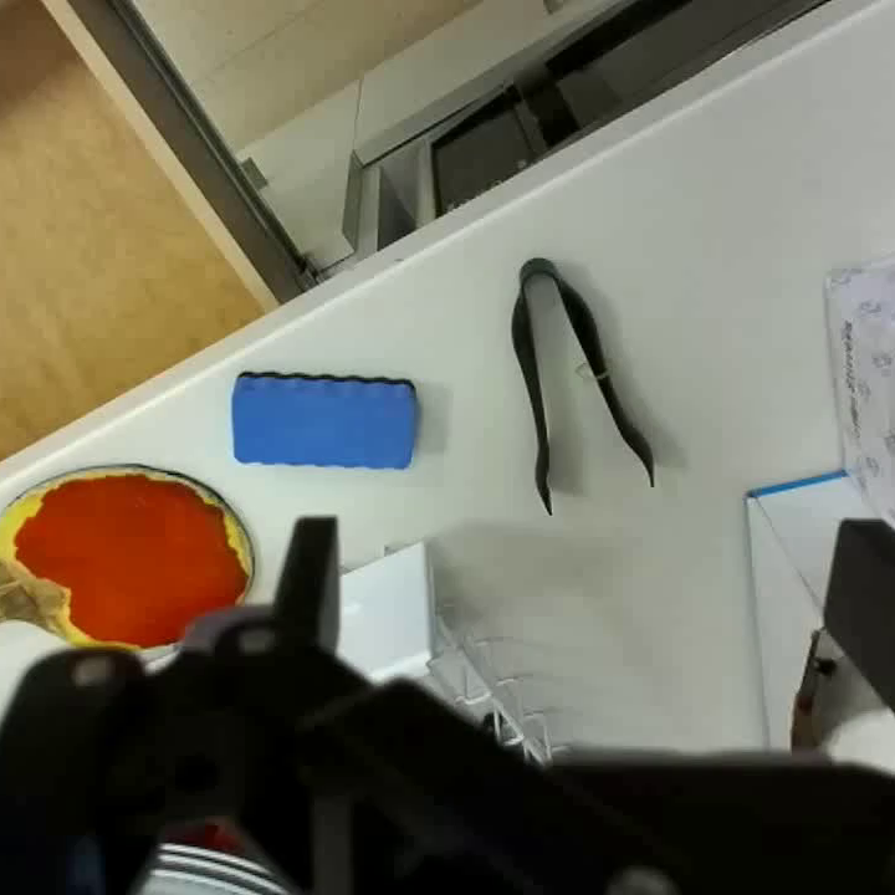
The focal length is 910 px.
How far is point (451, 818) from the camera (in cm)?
8.0
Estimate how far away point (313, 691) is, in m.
0.104
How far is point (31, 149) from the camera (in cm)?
61.6
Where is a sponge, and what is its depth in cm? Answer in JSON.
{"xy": [326, 424], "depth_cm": 52.5}
